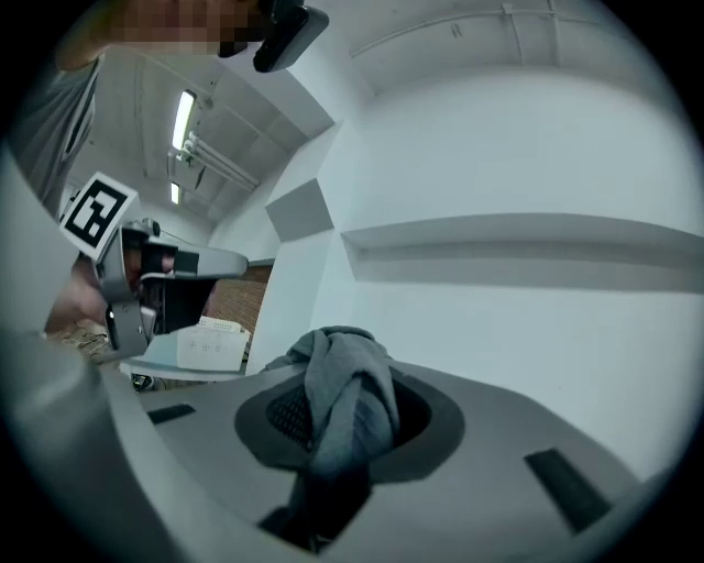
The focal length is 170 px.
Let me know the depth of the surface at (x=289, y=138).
1.614m.
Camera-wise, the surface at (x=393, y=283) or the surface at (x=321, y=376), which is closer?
The surface at (x=321, y=376).
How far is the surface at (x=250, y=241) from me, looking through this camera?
1.342m.
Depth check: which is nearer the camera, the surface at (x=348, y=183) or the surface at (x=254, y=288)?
The surface at (x=348, y=183).
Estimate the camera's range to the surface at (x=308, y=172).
0.578m.
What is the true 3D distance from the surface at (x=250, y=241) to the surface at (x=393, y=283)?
1.345m.
